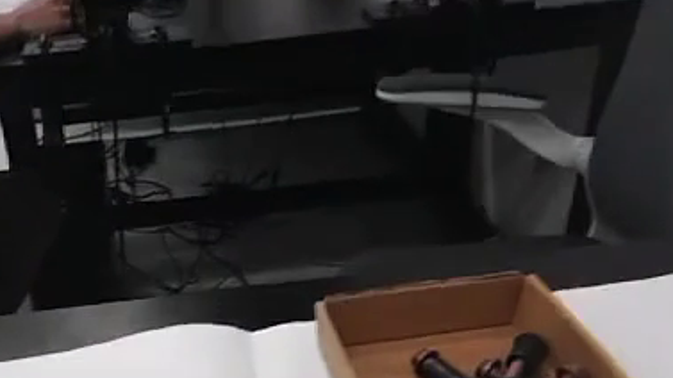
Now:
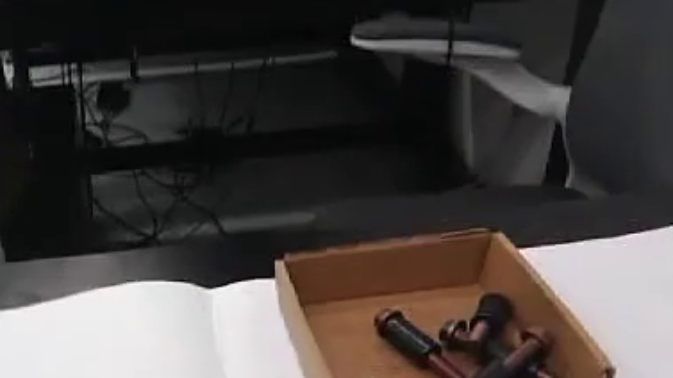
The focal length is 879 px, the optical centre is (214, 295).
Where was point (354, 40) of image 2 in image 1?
[379, 93]
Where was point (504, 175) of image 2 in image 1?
[526, 226]
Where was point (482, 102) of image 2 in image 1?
[504, 154]
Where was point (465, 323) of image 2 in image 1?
[500, 362]
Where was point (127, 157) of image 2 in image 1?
[153, 213]
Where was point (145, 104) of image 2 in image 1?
[170, 160]
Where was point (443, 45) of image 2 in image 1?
[467, 97]
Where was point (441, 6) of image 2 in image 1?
[464, 60]
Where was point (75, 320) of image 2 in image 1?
[119, 361]
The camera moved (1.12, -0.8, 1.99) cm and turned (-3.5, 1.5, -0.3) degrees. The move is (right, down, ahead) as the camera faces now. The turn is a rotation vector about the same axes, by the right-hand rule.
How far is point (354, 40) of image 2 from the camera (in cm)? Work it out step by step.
Match in image 1: (379, 93)
Lens distortion: small
Corrected for the turn = (379, 93) rotated by (3.5, -1.5, 0.3) degrees = (359, 37)
Shift in x = 359 - 354 = 5 px, too small to triangulate
Depth by eye ~ 128.7 cm
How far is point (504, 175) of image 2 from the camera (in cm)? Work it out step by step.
Match in image 1: (526, 226)
Lens distortion: small
Corrected for the turn = (526, 226) rotated by (3.5, -1.5, 0.3) degrees = (503, 174)
Shift in x = 503 - 504 = -1 px, too small to triangulate
Depth by eye ~ 186.0 cm
